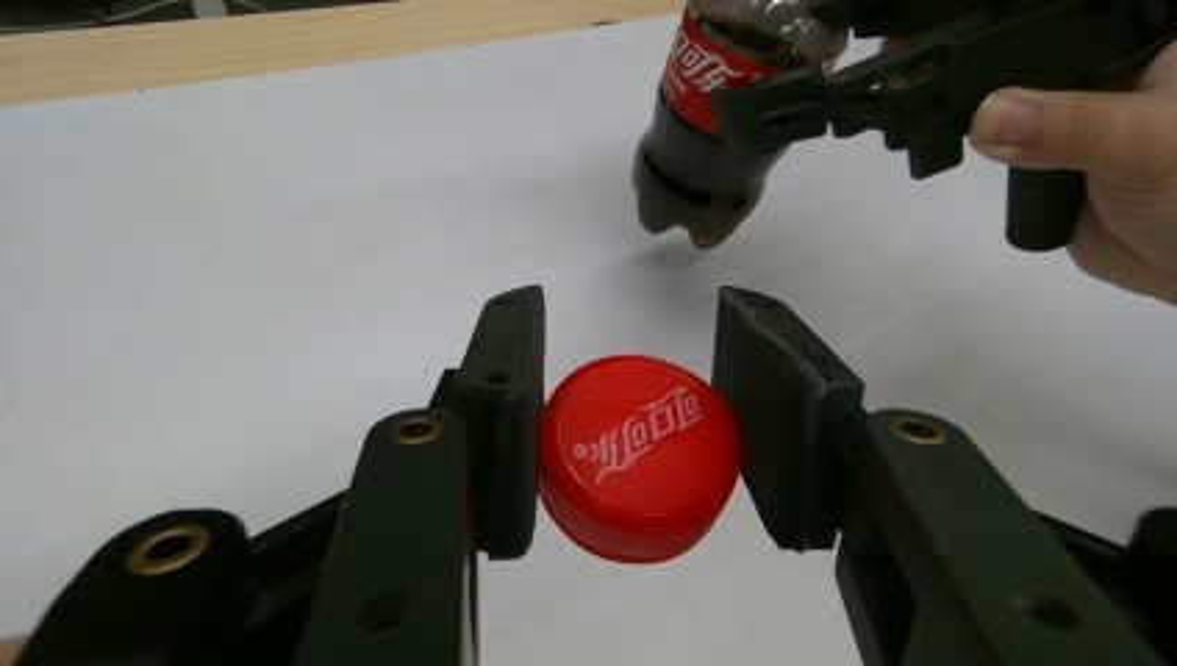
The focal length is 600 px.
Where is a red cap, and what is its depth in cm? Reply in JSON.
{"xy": [639, 437], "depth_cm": 9.2}
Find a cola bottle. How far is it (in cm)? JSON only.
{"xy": [745, 37], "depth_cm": 21.5}
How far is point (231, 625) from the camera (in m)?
0.058
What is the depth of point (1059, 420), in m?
0.341
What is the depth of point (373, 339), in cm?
27.1
